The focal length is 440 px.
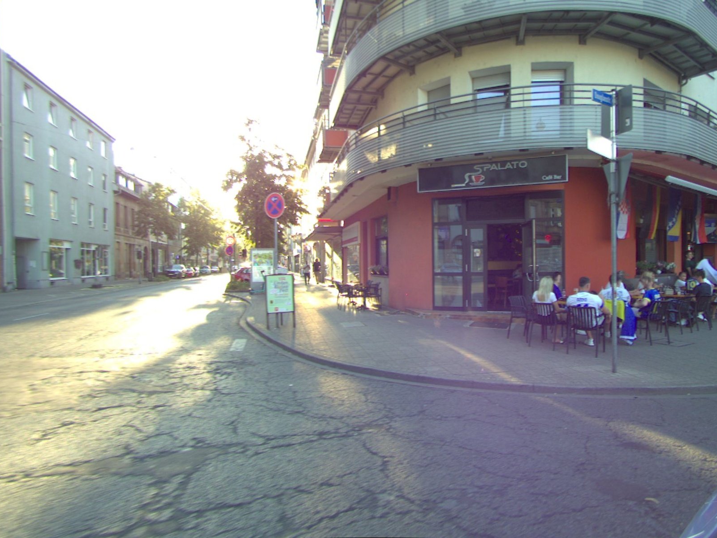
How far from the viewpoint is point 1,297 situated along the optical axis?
75.3 ft

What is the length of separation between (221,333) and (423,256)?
565 centimetres

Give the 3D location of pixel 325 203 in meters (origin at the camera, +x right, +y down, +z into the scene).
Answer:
(-1.49, -2.89, 20.45)

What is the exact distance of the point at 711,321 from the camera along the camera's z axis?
35.2 feet

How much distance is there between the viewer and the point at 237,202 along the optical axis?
2802 centimetres

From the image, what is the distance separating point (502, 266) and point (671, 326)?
223 inches

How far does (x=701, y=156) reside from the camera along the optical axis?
10739mm

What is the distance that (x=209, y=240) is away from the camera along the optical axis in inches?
2809

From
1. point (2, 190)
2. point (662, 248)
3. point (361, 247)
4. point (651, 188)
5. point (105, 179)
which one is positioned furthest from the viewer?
point (105, 179)

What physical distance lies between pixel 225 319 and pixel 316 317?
2795mm

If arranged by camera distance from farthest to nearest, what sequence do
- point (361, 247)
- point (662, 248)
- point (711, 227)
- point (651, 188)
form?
point (361, 247) > point (711, 227) > point (662, 248) > point (651, 188)

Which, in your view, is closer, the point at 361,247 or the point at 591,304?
the point at 591,304

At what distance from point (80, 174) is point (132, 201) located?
14458 millimetres

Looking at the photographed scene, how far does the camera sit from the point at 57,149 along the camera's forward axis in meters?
33.1

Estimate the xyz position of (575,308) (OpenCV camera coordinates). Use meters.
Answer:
(3.63, 0.64, 7.28)

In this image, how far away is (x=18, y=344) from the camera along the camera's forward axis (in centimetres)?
873

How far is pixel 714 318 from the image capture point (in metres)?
10.9

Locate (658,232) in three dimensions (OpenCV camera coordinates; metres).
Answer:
(9.21, -1.10, 13.24)

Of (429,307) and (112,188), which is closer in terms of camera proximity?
(429,307)

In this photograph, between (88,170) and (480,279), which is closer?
(480,279)

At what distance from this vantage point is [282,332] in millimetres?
9926

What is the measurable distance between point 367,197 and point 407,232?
403 cm

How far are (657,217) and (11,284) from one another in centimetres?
3315
